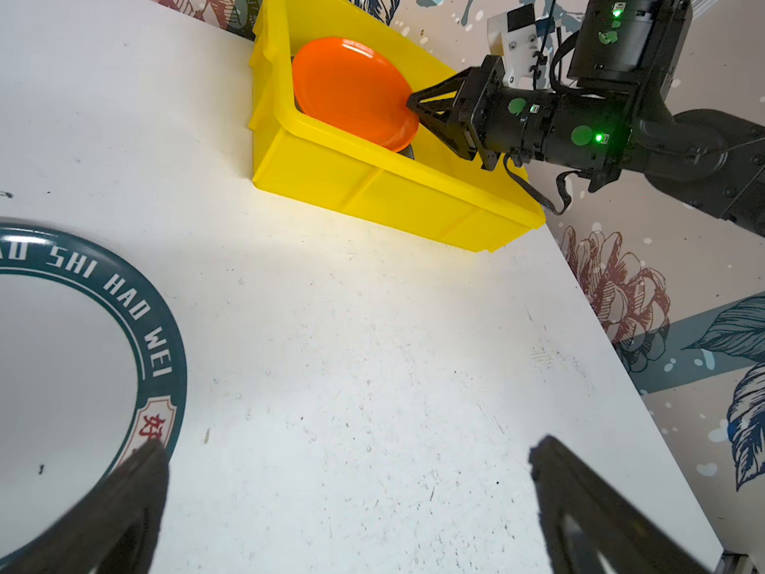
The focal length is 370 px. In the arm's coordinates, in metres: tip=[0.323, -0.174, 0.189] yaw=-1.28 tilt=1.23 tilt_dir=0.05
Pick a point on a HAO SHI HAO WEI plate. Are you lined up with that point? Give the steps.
HAO SHI HAO WEI plate: at (1, 352)
Going straight down, the gripper lands at: (174, 518)
Gap right in the image ≈ -0.108 m
Gap up in the image ≈ 0.064 m
Image right, in the arm's axes = (cos(yaw), sin(yaw)) = (cos(-1.28), sin(-1.28)) = (0.287, -0.958)
Image up, in the arm's axes = (-sin(yaw), cos(yaw)) = (0.958, 0.287)
Move = gap right * image right + gap up * image up = -0.108 * (0.287, -0.958) + 0.064 * (0.958, 0.287) = (0.030, 0.122) m
Goal = tip + move = (0.323, -0.174) + (0.030, 0.122) = (0.353, -0.052) m
Distance to move = sqrt(0.030^2 + 0.122^2) = 0.126 m
Lined up (within 0.02 m)? 0.126 >= 0.02, so no
